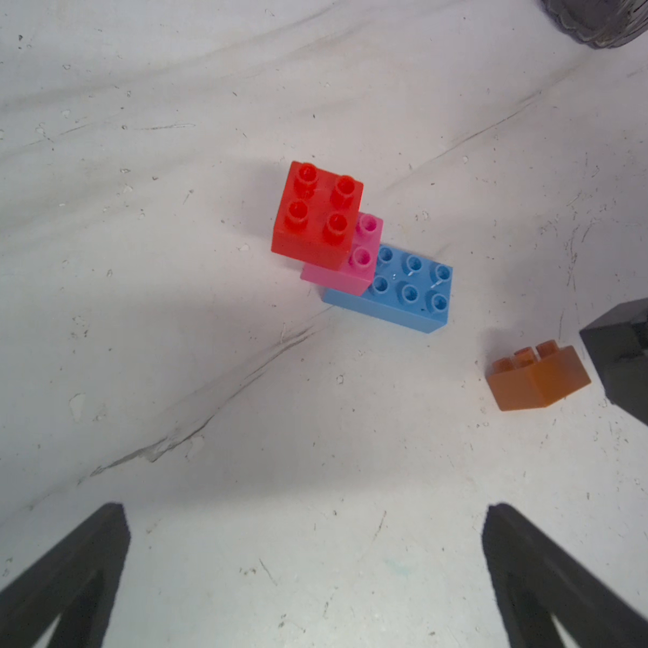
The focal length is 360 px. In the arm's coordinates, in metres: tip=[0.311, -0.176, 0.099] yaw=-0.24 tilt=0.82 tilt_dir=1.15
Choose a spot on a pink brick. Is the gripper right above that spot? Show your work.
Pink brick: pixel (349, 279)
Going straight down, the gripper lands at: (277, 494)
Offset right in the image ≈ 0.025 m
Offset up in the image ≈ 0.086 m
Image right, in the arm's axes = (cos(yaw), sin(yaw)) = (cos(-0.24), sin(-0.24)) = (0.971, -0.238)
Image up, in the arm's axes = (-sin(yaw), cos(yaw)) = (0.238, 0.971)
Move = offset right × image right + offset up × image up = 0.025 × (0.971, -0.238) + 0.086 × (0.238, 0.971) = (0.045, 0.078) m
New position = tip + move = (0.311, -0.176) + (0.045, 0.078) = (0.356, -0.098) m
Distance to move = √(0.045² + 0.078²) = 0.090 m
Lined up (within 0.02 m)? 0.090 ≥ 0.02, so no
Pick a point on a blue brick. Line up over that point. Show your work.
Blue brick: pixel (406, 295)
Going straight down, the gripper lands at: (277, 494)
Offset right in the image ≈ 0.061 m
Offset up in the image ≈ 0.088 m
Image right, in the arm's axes = (cos(yaw), sin(yaw)) = (cos(-0.24), sin(-0.24)) = (0.971, -0.238)
Image up, in the arm's axes = (-sin(yaw), cos(yaw)) = (0.238, 0.971)
Move = offset right × image right + offset up × image up = 0.061 × (0.971, -0.238) + 0.088 × (0.238, 0.971) = (0.080, 0.071) m
New position = tip + move = (0.311, -0.176) + (0.080, 0.071) = (0.391, -0.105) m
Distance to move = √(0.080² + 0.071²) = 0.107 m
Lined up already (within 0.02 m)? 0.107 ≥ 0.02, so no
